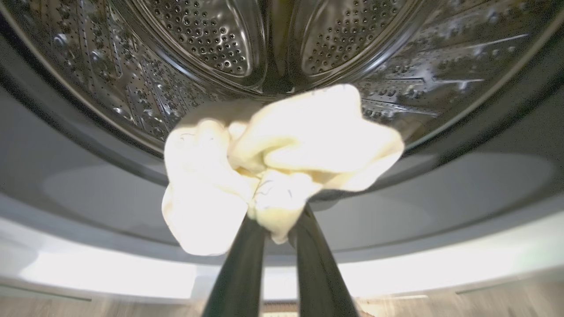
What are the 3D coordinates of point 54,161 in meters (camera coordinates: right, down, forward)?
(-0.149, 0.005, 0.136)

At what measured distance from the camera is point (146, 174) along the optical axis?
17.8cm

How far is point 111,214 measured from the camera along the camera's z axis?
0.159 m

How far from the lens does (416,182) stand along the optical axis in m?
0.149

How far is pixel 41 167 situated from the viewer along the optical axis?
13.1cm

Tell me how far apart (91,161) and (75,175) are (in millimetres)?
13

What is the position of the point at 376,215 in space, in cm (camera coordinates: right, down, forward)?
(7.5, 4.7, 16.6)

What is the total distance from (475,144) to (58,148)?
262 millimetres

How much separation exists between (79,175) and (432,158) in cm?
24.4

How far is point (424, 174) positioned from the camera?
14.5 cm

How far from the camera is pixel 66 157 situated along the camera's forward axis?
141mm

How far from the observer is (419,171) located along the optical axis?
147mm

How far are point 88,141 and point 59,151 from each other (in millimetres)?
18

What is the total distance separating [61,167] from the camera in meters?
0.139

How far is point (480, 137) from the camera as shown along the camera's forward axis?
11.9 centimetres

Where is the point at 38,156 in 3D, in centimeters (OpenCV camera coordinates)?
(-15.3, 0.1, 12.9)
